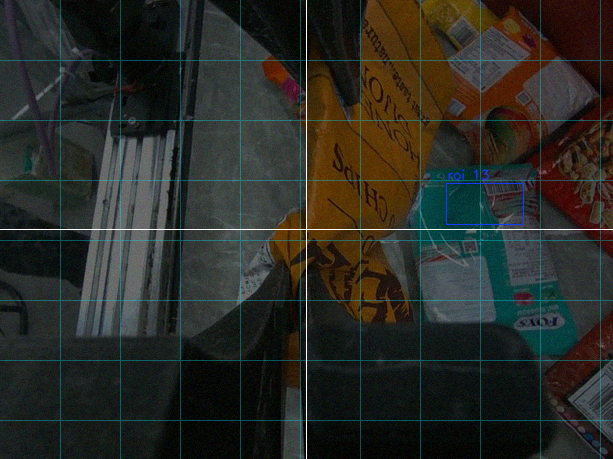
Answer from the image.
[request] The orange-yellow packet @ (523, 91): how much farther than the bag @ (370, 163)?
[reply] Around 184 millimetres, I think.
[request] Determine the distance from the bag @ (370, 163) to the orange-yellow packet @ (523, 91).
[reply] About 273 millimetres apart.
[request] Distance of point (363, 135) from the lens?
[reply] 171 millimetres.
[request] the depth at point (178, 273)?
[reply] 397 millimetres from the camera.
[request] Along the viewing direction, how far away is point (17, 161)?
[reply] Around 1188 millimetres.
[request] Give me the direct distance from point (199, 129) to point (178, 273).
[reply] The distance is about 172 millimetres.
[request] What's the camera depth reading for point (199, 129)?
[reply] Roughly 445 millimetres from the viewpoint.
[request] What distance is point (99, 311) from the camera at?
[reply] Depth: 394 millimetres.
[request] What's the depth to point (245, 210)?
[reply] Looks like 406 millimetres.
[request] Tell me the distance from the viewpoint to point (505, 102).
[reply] Maybe 354 millimetres.
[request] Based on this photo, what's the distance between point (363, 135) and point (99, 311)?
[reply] Somewhere around 359 millimetres.
